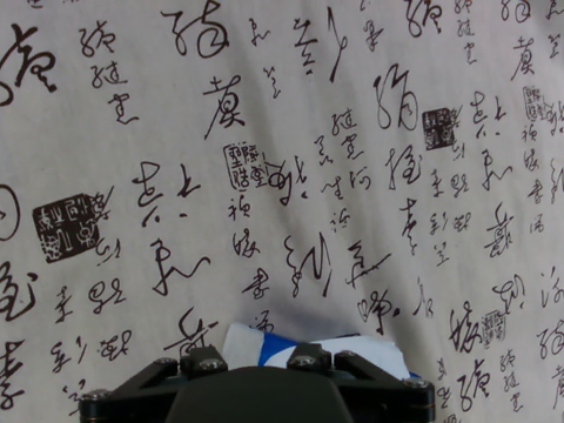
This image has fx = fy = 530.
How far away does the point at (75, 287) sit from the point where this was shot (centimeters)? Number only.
28.7
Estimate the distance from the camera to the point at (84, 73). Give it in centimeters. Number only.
28.9
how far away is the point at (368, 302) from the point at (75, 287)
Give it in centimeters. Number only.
20.9
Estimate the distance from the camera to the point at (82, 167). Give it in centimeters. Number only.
28.7
